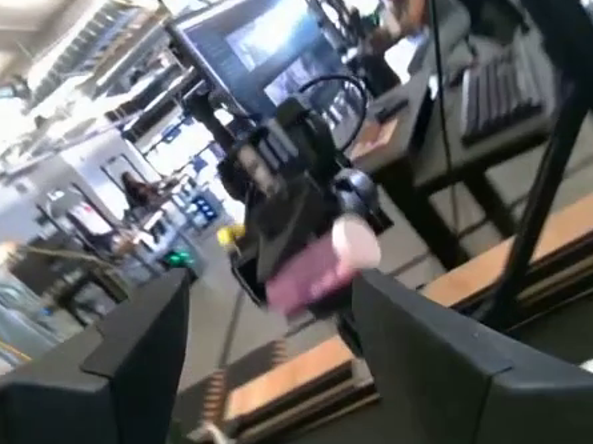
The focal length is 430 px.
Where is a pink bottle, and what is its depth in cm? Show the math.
Location: (315, 263)
Edges: (306, 246), (335, 292)
Size in pixels = sqrt((335 - 306)^2 + (292 - 246)^2) = 54 px
Real size ≈ 3.3 cm
Depth = focal length * real size / size in pixels = 430 * 3.3 / 54 = 26.3 cm
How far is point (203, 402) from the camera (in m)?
2.78
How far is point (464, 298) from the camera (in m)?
0.66
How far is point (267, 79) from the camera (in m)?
1.16
